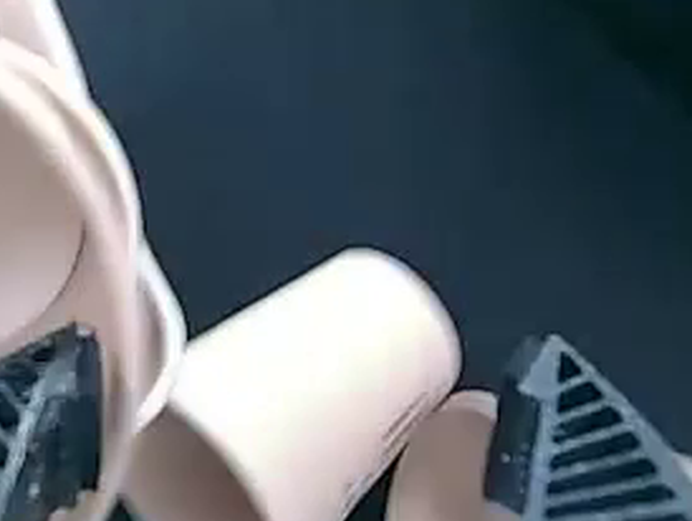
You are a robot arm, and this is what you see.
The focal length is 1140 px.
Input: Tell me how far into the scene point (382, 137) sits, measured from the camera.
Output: 15.7 inches
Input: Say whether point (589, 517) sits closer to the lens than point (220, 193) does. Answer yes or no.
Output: Yes
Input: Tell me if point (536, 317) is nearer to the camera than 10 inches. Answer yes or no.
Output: No
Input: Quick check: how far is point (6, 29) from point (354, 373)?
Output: 5.7 inches
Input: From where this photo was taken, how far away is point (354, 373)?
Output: 12.5 inches
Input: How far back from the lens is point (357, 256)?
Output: 13.8 inches
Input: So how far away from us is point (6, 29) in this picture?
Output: 8.3 inches
